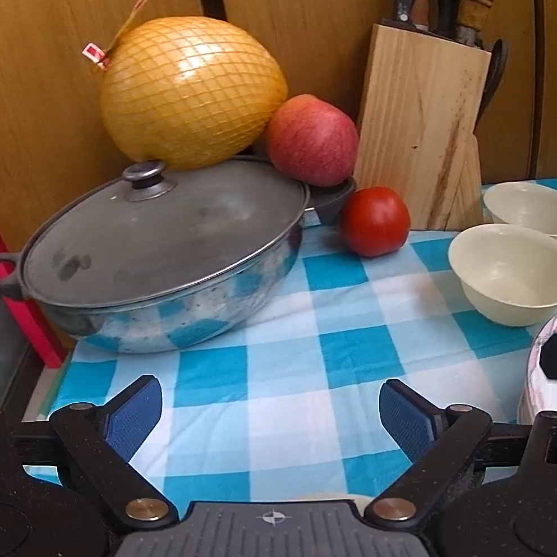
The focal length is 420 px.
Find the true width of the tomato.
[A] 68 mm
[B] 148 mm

A

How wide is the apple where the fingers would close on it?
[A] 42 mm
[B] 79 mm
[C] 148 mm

B

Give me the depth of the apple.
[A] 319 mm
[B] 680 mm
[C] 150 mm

A

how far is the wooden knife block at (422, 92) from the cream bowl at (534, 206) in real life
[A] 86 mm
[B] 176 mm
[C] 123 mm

B

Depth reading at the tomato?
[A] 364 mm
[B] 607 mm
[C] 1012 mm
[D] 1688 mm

A

